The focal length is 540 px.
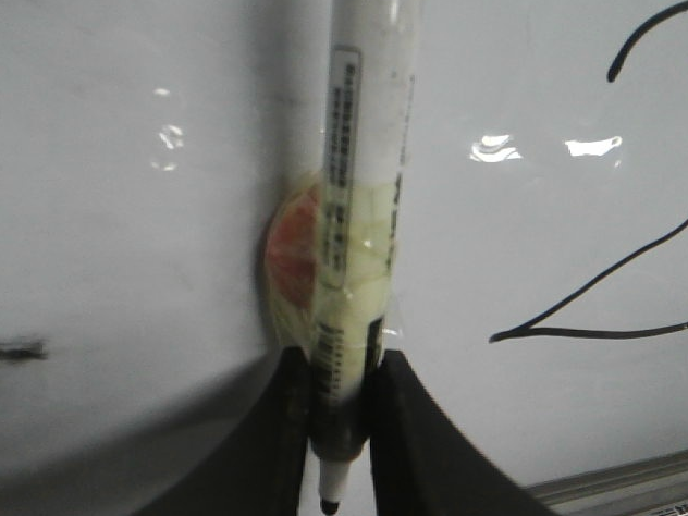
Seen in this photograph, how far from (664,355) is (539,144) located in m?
0.096

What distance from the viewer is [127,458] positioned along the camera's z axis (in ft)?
0.426

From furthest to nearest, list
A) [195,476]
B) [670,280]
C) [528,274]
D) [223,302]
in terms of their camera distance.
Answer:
[670,280] → [528,274] → [223,302] → [195,476]

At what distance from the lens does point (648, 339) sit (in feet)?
0.589

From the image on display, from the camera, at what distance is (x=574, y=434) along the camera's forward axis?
0.182m

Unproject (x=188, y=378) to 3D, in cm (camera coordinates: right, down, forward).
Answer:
(-3.7, 2.8, 12.8)

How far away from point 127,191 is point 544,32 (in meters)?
0.104

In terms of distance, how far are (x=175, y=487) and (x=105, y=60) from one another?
7.8 cm

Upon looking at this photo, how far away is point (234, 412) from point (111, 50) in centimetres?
8.6

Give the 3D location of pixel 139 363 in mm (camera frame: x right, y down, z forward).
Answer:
(-46, 24, 123)

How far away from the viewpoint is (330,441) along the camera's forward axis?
0.355 feet

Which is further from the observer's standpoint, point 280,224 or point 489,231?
point 489,231

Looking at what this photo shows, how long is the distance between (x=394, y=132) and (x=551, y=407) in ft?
0.412

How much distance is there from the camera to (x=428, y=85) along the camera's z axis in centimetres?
12.5

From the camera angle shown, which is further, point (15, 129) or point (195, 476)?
point (15, 129)

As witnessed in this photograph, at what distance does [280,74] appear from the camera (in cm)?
11.2

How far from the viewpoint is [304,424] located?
86mm

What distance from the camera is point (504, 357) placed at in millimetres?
161

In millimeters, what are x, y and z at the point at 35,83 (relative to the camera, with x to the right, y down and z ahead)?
(-57, -32, 99)

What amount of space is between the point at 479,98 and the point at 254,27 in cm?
5.7

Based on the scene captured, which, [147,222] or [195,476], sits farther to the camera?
[147,222]

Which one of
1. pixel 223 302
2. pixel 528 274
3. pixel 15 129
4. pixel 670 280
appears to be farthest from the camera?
pixel 670 280

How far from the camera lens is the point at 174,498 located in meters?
0.064
